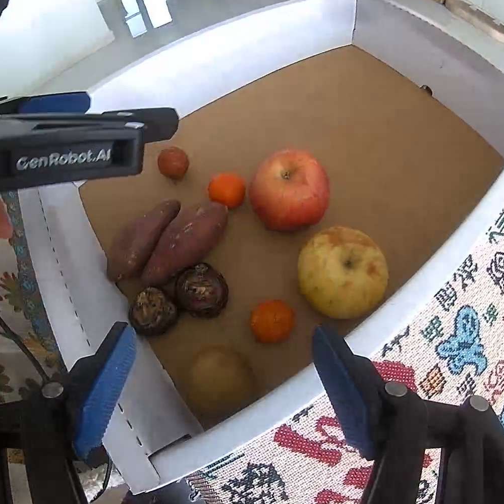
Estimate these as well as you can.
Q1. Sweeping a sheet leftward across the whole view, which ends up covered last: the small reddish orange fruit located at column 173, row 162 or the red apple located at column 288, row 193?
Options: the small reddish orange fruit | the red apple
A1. the small reddish orange fruit

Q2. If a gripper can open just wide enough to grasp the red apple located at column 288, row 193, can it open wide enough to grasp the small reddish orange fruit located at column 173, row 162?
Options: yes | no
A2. yes

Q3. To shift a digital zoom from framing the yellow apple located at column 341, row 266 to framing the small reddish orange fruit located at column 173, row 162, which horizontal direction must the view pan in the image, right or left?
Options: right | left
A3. left

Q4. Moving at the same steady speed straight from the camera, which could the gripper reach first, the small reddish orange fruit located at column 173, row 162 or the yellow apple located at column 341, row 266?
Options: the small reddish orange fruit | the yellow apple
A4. the yellow apple

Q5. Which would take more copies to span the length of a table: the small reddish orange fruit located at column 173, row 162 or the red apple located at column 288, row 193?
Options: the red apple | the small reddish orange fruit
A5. the small reddish orange fruit

